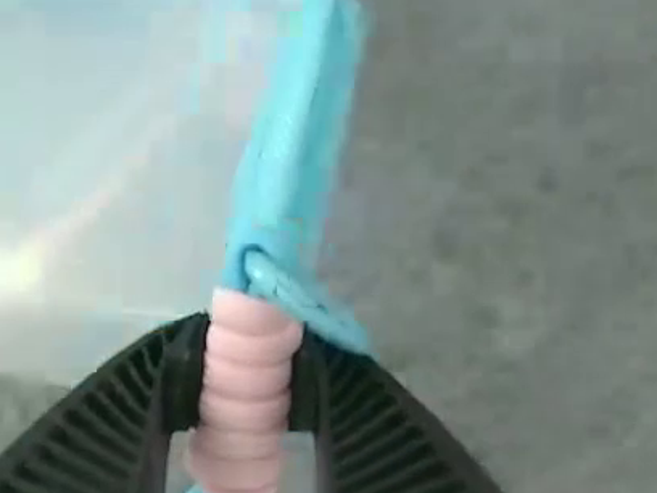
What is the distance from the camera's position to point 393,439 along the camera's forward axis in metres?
0.102

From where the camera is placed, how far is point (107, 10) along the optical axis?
267mm

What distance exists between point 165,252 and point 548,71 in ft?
0.523

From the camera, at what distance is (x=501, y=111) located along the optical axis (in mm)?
276

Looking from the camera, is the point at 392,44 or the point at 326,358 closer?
the point at 326,358

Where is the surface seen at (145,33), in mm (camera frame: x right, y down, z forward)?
(-69, -81, 270)

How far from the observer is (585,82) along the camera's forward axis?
0.916 ft

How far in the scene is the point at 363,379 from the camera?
115 millimetres

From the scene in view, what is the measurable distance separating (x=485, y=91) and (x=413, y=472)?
20.5 centimetres

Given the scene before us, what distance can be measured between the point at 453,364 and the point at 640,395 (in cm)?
7.5

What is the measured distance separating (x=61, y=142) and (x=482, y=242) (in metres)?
0.162

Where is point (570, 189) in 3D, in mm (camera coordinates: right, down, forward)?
(92, -22, 281)

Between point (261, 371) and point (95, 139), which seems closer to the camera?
point (261, 371)

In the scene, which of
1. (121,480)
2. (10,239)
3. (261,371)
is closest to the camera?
(121,480)

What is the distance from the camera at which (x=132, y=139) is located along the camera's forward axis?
26.9 centimetres

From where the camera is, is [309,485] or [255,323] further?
[309,485]

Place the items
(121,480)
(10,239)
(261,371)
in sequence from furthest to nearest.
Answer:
(10,239)
(261,371)
(121,480)

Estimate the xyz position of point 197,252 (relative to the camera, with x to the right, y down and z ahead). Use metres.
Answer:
(-0.049, 0.002, 0.271)

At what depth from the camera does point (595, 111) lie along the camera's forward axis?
280 mm

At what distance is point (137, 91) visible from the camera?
27.0cm

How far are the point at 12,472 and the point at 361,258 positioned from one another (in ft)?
0.632

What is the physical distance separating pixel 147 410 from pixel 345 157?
0.176m

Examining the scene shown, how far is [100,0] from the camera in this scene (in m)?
0.266
